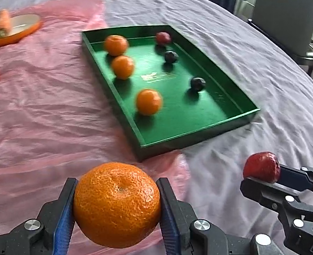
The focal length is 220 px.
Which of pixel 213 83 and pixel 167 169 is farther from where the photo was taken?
pixel 213 83

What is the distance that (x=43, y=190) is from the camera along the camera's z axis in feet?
0.686

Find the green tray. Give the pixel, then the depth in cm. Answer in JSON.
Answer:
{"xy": [199, 133], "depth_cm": 28.1}

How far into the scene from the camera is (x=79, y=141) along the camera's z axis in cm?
26.0

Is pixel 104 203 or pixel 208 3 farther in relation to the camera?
pixel 208 3

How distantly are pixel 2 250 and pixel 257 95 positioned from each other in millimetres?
446

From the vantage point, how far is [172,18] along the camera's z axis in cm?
58.5

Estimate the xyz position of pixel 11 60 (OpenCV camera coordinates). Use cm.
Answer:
(-28.0, -13.5, 34.0)

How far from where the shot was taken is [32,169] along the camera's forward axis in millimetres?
221

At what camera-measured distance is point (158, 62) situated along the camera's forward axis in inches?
16.26

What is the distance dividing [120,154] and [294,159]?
0.273 metres

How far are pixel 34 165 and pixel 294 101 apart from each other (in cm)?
50.1

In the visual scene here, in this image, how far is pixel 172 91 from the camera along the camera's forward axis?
362 mm

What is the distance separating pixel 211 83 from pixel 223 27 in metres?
0.328

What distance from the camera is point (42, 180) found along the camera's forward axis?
0.216m

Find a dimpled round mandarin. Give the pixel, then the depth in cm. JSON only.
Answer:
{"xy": [116, 205], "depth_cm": 8.8}

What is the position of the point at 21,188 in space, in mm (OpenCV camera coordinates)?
(-150, 71, 204)

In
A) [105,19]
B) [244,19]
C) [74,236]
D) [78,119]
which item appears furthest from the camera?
[244,19]

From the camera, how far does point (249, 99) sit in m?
0.348
